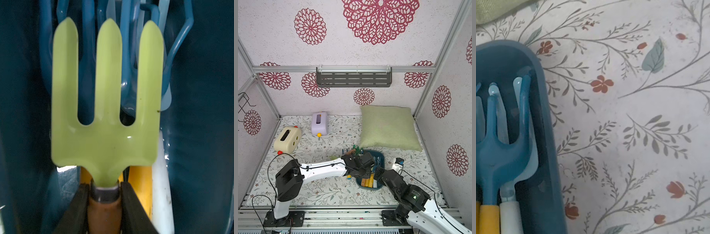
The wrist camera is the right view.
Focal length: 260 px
the camera and the point at (502, 104) less than 0.2 m apart?
=> No
How far are the point at (502, 104) and the point at (690, 126) from each other?
=> 0.165 m
i need the depth for the point at (652, 83)
=> 0.269 m
Between the point at (652, 83) and the point at (613, 155), how far is it?
=> 0.070 m
If I'm looking through this camera, how far away is the point at (624, 85)?
=> 0.270 m
